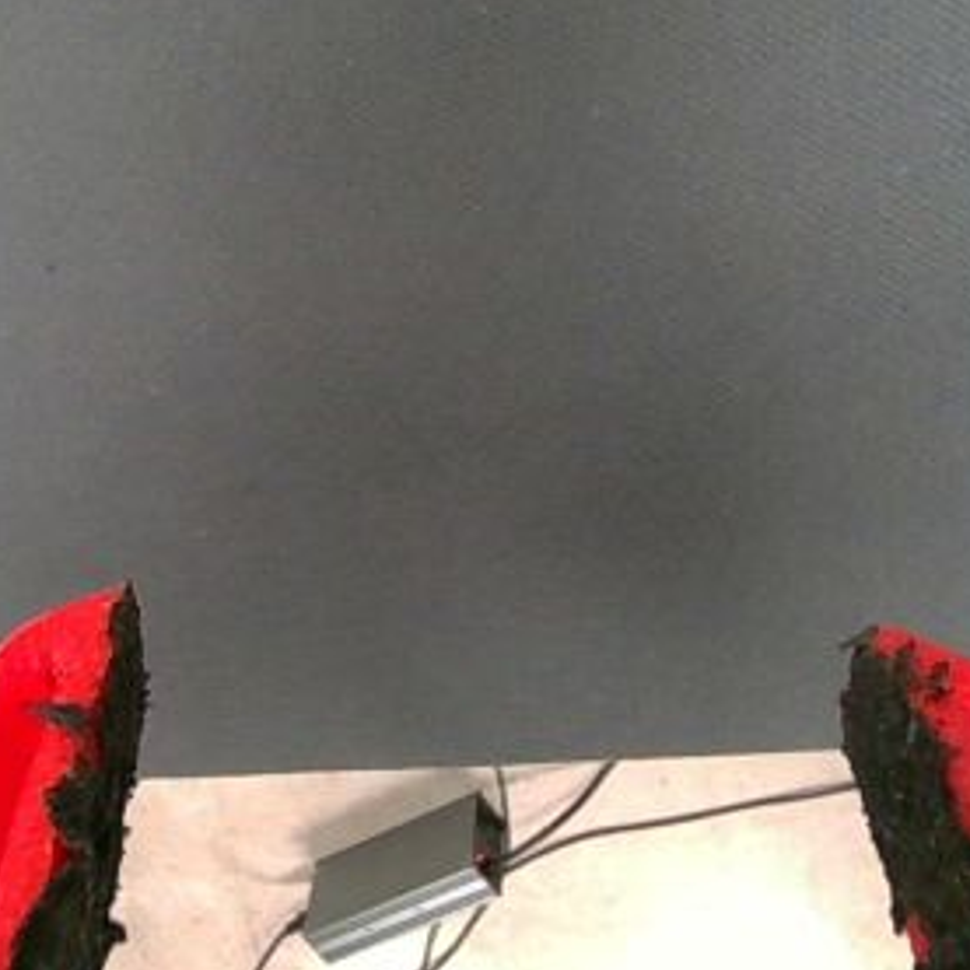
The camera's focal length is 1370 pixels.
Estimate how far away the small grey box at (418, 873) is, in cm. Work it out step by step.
Real size ≈ 23.9 cm
Opposite edges: (307, 922), (506, 835)
Size in the image = √((506 - 307)² + (922 - 835)²) = 217 px
Depth = focal length · real size / size in the image = 1370 · 23.9 / 217 = 150.9 cm
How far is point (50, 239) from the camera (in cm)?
19.8
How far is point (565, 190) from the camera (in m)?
0.187
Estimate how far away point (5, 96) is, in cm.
19.0
